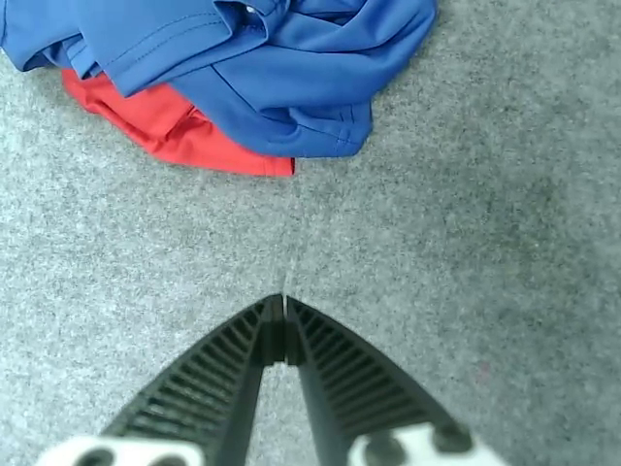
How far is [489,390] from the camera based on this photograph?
255 millimetres

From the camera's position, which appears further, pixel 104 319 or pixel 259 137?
pixel 104 319

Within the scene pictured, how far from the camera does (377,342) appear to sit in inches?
10.30

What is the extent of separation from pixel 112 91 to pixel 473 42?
21.8cm

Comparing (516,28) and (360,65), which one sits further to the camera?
(516,28)

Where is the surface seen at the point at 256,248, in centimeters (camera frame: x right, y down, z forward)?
(-3.2, 0.9, 27.0)

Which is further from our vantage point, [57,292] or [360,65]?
[57,292]

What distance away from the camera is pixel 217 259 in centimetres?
27.1

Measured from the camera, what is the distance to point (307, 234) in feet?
0.877

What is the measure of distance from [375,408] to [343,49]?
0.631 ft

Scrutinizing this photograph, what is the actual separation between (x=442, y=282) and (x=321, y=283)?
72mm

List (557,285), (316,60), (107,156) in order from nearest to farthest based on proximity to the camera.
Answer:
(316,60) < (557,285) < (107,156)

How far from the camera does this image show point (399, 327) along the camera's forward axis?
0.854 ft

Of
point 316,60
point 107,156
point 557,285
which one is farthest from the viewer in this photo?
point 107,156

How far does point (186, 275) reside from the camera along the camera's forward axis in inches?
10.73

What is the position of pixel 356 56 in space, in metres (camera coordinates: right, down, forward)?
(0.025, -0.091, 0.226)

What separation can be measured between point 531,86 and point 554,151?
0.135 ft

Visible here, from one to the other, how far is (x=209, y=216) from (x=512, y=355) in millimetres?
198

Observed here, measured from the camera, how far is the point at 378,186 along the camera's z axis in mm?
266

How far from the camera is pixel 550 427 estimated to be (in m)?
0.251

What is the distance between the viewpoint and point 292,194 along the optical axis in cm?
26.9

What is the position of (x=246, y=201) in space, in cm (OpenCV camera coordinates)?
(-3.8, -2.0, 27.1)

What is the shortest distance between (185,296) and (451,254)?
16.4cm
